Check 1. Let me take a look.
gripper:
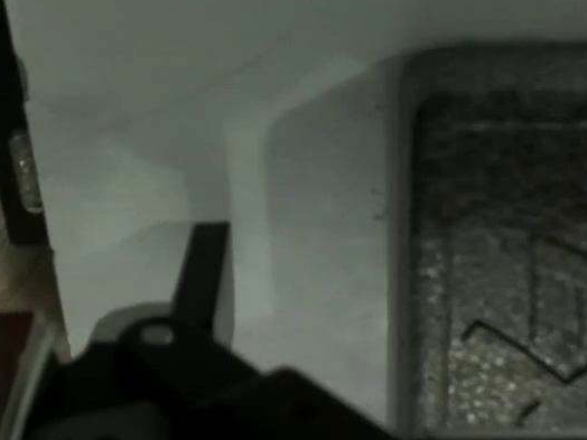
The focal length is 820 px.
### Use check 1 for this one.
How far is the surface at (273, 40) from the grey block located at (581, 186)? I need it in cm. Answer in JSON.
{"estimate_cm": 6.1}

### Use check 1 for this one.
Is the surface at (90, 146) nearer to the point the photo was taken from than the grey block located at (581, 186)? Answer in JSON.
{"estimate": false}

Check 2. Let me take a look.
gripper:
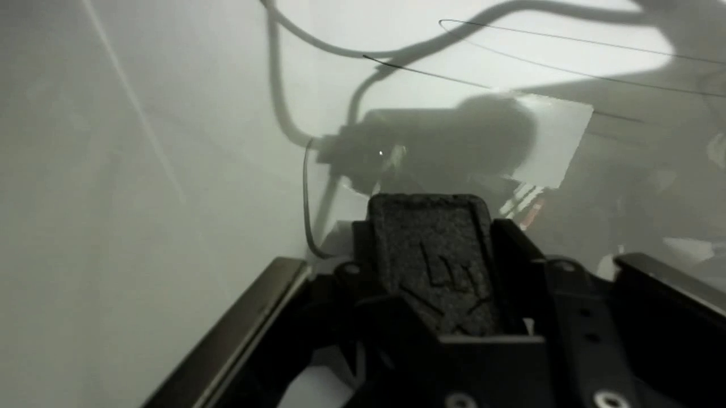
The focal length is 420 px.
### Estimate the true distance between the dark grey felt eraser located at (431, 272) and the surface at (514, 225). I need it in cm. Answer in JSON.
{"estimate_cm": 3.8}

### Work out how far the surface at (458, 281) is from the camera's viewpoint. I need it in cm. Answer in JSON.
{"estimate_cm": 14.6}

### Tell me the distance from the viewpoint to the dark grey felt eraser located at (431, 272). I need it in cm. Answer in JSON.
{"estimate_cm": 14.9}

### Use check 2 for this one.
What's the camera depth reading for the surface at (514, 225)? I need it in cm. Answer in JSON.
{"estimate_cm": 15.7}

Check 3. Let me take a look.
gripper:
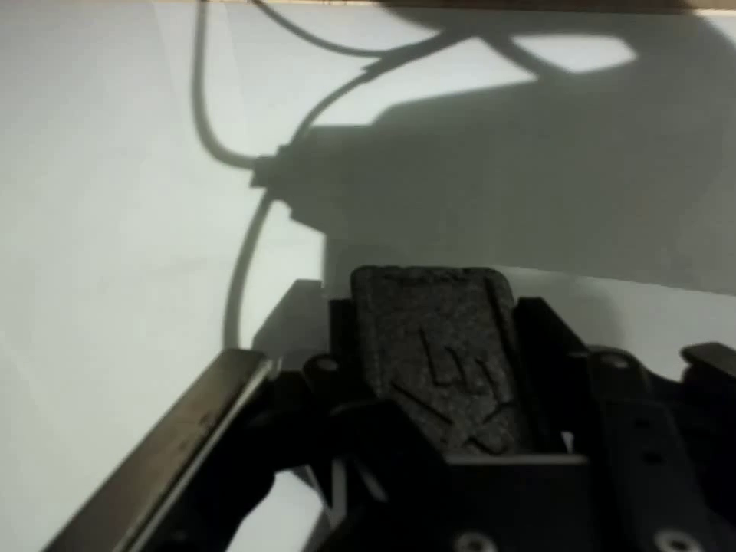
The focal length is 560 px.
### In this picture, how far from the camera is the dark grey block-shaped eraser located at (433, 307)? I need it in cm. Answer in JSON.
{"estimate_cm": 16.7}

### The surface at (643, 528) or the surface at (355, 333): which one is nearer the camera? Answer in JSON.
{"estimate": "surface at (643, 528)"}

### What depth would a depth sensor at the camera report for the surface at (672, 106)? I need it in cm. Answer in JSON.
{"estimate_cm": 36.6}

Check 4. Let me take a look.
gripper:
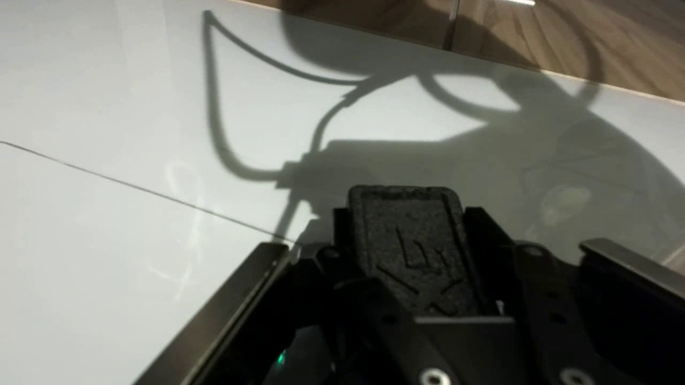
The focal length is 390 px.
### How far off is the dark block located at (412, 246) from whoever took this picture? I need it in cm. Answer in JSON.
{"estimate_cm": 15.1}

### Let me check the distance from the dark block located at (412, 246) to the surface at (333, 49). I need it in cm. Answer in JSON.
{"estimate_cm": 33.2}

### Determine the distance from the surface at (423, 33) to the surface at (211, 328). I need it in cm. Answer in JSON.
{"estimate_cm": 46.2}

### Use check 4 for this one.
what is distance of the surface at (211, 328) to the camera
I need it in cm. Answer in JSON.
{"estimate_cm": 9.0}

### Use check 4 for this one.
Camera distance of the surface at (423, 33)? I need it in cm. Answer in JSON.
{"estimate_cm": 47.3}

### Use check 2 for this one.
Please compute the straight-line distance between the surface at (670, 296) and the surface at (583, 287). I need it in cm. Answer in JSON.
{"estimate_cm": 2.1}

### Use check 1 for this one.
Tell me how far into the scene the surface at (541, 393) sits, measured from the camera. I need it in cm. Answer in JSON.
{"estimate_cm": 14.3}

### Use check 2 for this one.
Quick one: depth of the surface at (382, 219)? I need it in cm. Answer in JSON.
{"estimate_cm": 16.2}

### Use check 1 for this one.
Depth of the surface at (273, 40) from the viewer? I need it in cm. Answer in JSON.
{"estimate_cm": 15.0}

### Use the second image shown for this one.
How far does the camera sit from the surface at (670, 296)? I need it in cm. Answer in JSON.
{"estimate_cm": 10.9}

